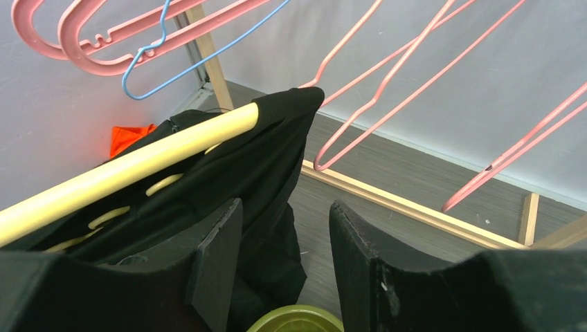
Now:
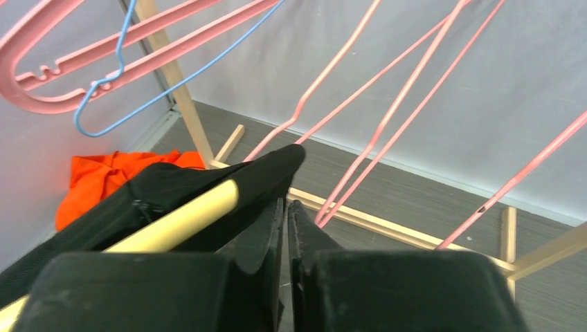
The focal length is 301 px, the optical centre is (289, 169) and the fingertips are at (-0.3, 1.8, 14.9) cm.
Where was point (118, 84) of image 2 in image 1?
[160, 52]
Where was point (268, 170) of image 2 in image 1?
[288, 101]
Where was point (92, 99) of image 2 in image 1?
[138, 64]
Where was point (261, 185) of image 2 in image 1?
[280, 111]
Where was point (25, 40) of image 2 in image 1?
[88, 8]
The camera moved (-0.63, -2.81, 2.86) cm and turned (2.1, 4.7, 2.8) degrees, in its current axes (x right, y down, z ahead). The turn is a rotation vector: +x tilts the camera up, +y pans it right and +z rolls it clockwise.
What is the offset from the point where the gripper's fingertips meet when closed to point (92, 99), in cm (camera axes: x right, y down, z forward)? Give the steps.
Match in image 1: (138, 64)
Lens distortion: small
Corrected for the turn = (138, 64) rotated by (-2.1, -4.7, -2.8) degrees = (103, 80)
Parallax in y = 80 − 99 = -19 px
Pixels from centre = 80 − 169 = -89 px
Depth = (focal length × move down − pixels from centre × move ahead) / parallax = (301 × (-2.81) − (-89) × 2.86) / (-19) = (-845.81 − (-254.54)) / (-19) = -591.27 / (-19) = 31.1 cm
Right of the camera ≈ -20.7 cm
Down from the camera ≈ -7.4 cm
From the fingertips = (right, down, depth) − fingertips = (-20.7, -7.4, 31.1) − (-0.3, 1.8, 14.9) = (-20.4, -9.2, 16.2) cm
Would closing now pinch that exact spot? no
